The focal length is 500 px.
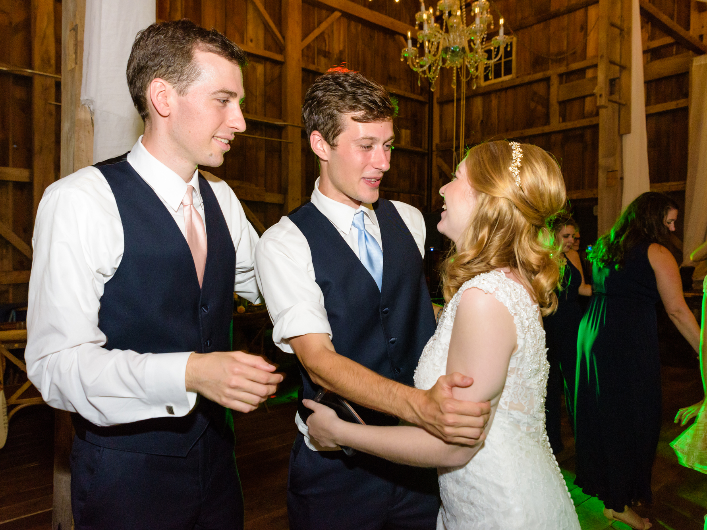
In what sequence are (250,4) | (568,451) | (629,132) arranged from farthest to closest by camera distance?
(250,4) > (629,132) > (568,451)

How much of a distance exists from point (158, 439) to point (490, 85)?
27.6 ft

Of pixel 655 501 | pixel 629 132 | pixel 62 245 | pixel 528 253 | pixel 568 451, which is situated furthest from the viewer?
pixel 629 132

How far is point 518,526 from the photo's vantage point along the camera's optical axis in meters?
1.15

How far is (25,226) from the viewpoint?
541cm

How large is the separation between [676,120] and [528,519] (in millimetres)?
7190

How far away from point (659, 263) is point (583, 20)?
604 cm

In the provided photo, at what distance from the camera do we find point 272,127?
23.7 feet

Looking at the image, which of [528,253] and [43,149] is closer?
[528,253]

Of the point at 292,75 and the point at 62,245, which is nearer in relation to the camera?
the point at 62,245

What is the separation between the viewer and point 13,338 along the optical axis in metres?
3.11

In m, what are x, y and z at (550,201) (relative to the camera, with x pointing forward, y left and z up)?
(1.27, -0.50, 0.16)

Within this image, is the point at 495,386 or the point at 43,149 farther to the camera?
the point at 43,149

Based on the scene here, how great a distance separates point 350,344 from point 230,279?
37cm

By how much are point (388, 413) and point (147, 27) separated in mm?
1197

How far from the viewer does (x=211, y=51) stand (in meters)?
1.29

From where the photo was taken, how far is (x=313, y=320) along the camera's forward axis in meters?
1.25

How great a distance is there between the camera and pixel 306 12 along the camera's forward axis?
7.47m

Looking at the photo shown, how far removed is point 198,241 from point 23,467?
112 inches

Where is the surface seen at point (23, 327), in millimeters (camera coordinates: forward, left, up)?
(3534, 2324, -440)

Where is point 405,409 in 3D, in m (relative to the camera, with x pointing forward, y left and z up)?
(1.10, -0.12, -0.32)

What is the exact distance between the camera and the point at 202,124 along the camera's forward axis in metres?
1.28

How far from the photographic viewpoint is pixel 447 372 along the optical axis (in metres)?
1.13
